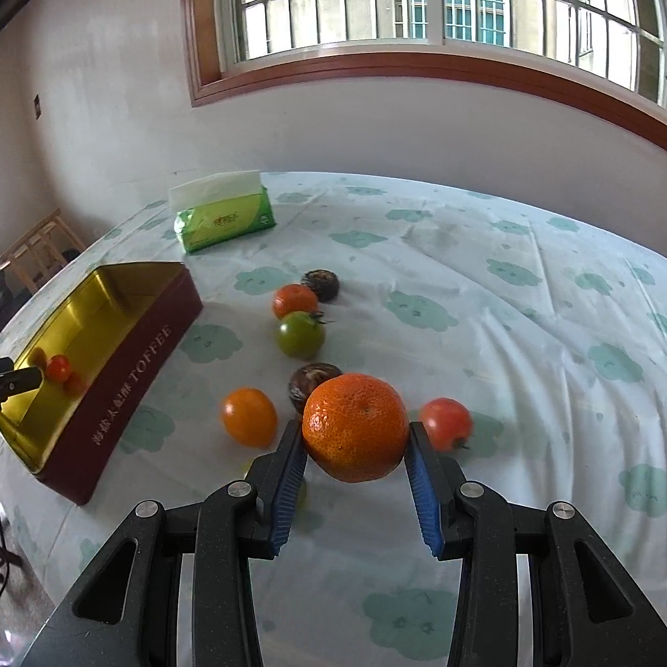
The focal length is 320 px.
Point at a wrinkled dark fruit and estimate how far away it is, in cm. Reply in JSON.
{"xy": [320, 283], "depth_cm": 28.1}
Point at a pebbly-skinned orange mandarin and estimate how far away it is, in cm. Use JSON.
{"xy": [355, 427], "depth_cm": 10.0}
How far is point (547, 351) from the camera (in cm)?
23.3
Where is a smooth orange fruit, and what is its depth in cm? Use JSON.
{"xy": [248, 417], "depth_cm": 17.7}
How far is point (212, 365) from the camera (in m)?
0.243
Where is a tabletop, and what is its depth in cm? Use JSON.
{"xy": [558, 359], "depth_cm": 22.7}
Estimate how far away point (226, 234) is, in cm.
38.2
